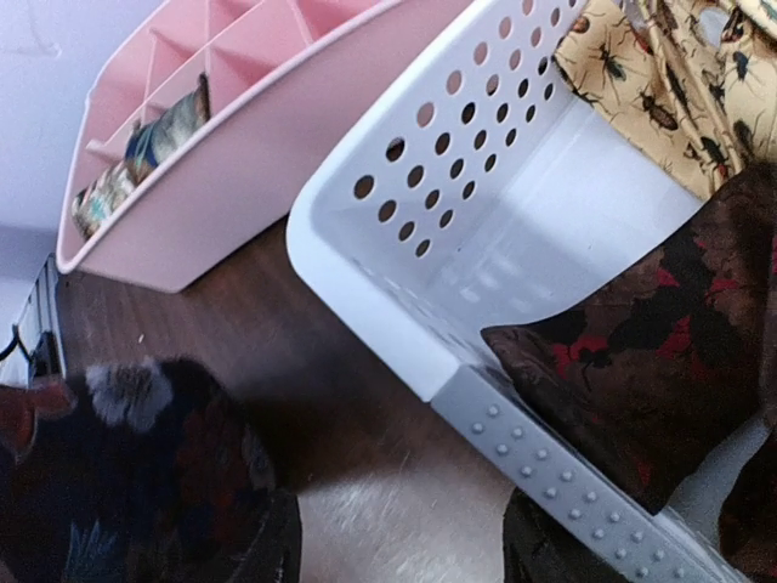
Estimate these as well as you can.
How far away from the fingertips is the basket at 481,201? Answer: 122 millimeters
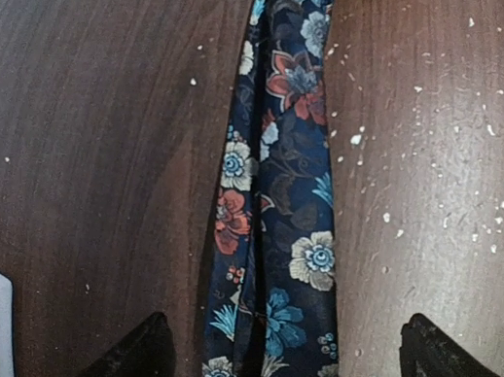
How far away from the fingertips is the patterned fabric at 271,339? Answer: 55 millimeters
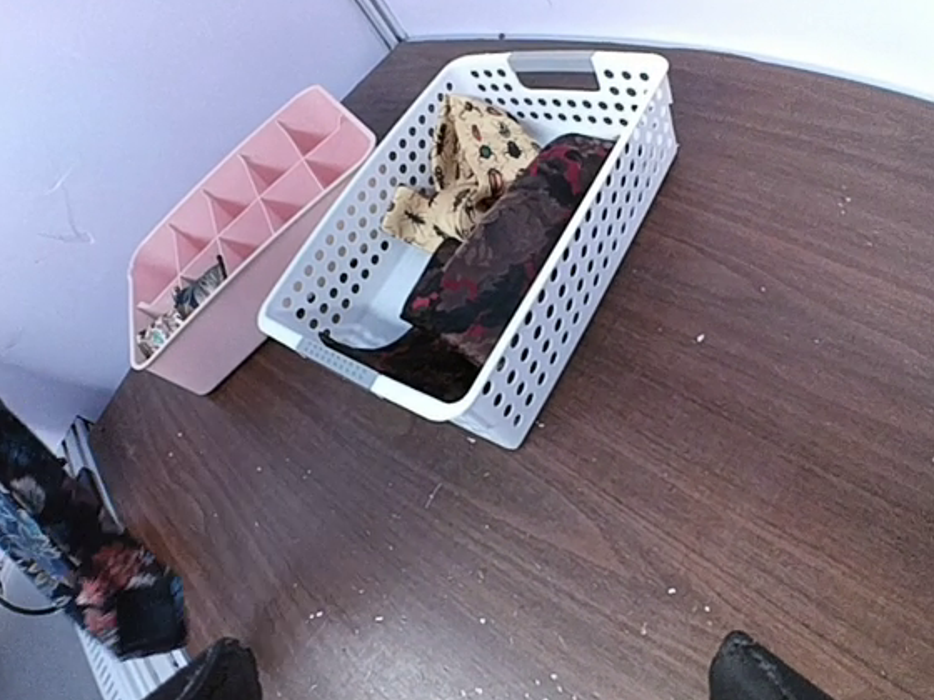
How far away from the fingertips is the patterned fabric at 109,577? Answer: 348 millimeters
